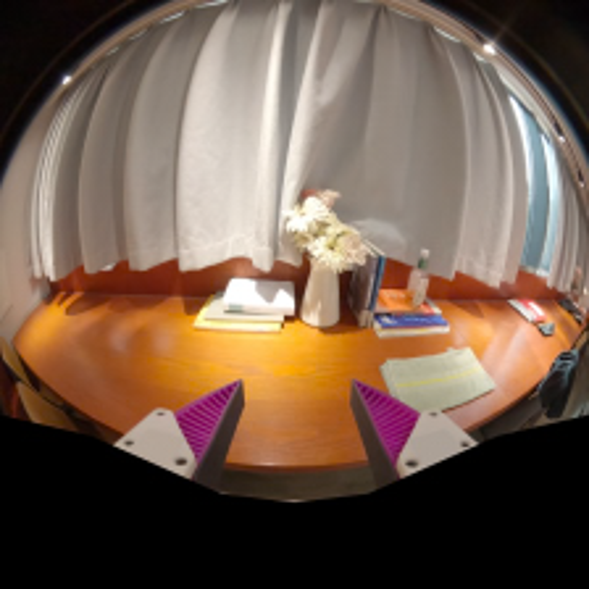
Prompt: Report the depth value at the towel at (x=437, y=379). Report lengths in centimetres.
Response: Somewhere near 48.5 centimetres.

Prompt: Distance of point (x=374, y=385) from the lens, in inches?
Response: 19.7 inches.

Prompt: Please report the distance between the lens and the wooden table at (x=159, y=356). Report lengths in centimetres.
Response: 55.1 centimetres.

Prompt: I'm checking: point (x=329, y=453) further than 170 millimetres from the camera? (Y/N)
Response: Y

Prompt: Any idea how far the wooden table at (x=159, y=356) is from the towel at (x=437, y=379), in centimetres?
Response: Around 76.3 centimetres.

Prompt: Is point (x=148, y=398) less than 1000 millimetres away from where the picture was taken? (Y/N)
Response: Y

